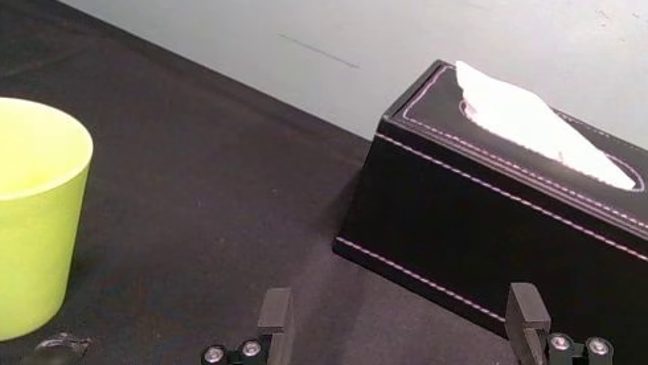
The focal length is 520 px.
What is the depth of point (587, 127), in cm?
34.2
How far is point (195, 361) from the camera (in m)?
0.229
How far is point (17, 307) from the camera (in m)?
0.200
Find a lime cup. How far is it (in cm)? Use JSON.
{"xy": [4, 213], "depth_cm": 16.8}
